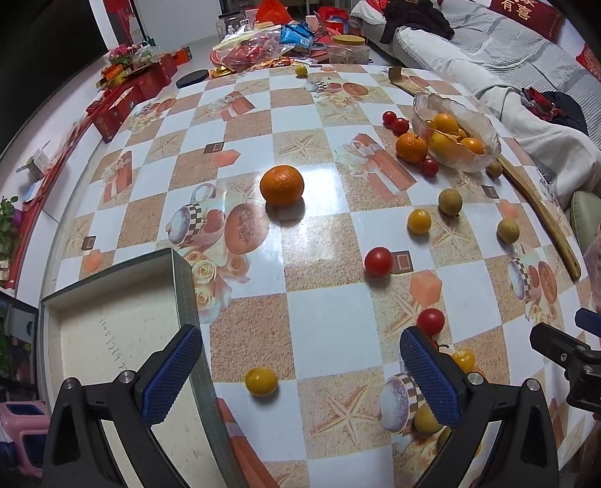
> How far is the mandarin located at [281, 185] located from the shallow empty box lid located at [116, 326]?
approximately 20.1 centimeters
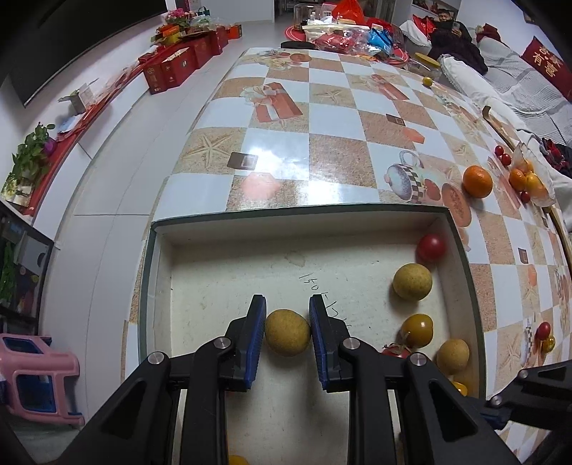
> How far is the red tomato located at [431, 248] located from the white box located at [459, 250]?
approximately 2.3 centimeters
